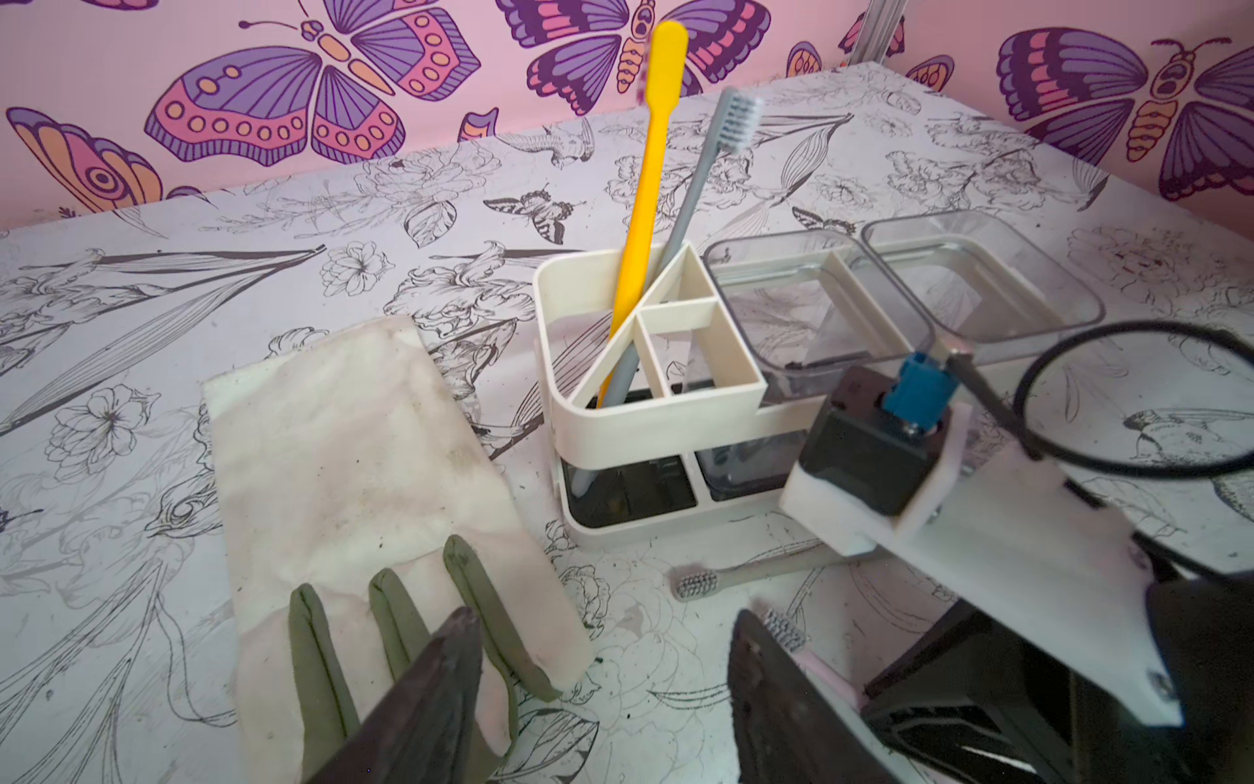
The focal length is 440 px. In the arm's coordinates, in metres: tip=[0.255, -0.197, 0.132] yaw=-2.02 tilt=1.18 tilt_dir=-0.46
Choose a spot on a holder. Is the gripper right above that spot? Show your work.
Holder: pixel (650, 413)
Going straight down, the gripper lands at: (597, 708)
Gap right in the picture ≈ 0.014 m
Gap up in the picture ≈ 0.062 m
Picture right, in the arm's axes = (cos(yaw), sin(yaw)) = (cos(-2.02), sin(-2.02)) = (-0.434, -0.901)
Picture up, in the arm's axes = (-sin(yaw), cos(yaw)) = (0.901, -0.434)
Move = gap right × picture right + gap up × picture up = 0.014 × (-0.434, -0.901) + 0.062 × (0.901, -0.434) = (0.050, -0.040) m
New position = tip + move = (0.255, -0.197) + (0.050, -0.040) = (0.305, -0.237) m
Distance to move = √(0.050² + (-0.040)²) = 0.064 m
Lined up (within 0.02 m)? 0.064 ≥ 0.02, so no
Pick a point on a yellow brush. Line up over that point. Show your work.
Yellow brush: pixel (629, 259)
Going straight down, the gripper lands at: (597, 708)
Gap right in the picture ≈ 0.010 m
Gap up in the picture ≈ 0.134 m
Picture right, in the arm's axes = (cos(yaw), sin(yaw)) = (cos(-2.02), sin(-2.02)) = (-0.434, -0.901)
Picture up, in the arm's axes = (-sin(yaw), cos(yaw)) = (0.901, -0.434)
Move = gap right × picture right + gap up × picture up = 0.010 × (-0.434, -0.901) + 0.134 × (0.901, -0.434) = (0.116, -0.067) m
New position = tip + move = (0.255, -0.197) + (0.116, -0.067) = (0.371, -0.264) m
Distance to move = √(0.116² + (-0.067)²) = 0.134 m
Lined up before the move (within 0.02 m)? 0.134 ≥ 0.02, so no
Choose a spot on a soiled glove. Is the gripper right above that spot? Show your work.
Soiled glove: pixel (352, 469)
Going straight down, the gripper lands at: (597, 708)
Gap right in the picture ≈ -0.135 m
Gap up in the picture ≈ 0.099 m
Picture right, in the arm's axes = (cos(yaw), sin(yaw)) = (cos(-2.02), sin(-2.02)) = (-0.434, -0.901)
Picture up, in the arm's axes = (-sin(yaw), cos(yaw)) = (0.901, -0.434)
Move = gap right × picture right + gap up × picture up = -0.135 × (-0.434, -0.901) + 0.099 × (0.901, -0.434) = (0.148, 0.079) m
New position = tip + move = (0.255, -0.197) + (0.148, 0.079) = (0.403, -0.118) m
Distance to move = √(0.148² + 0.079²) = 0.168 m
Lined up (within 0.02 m)? 0.168 ≥ 0.02, so no
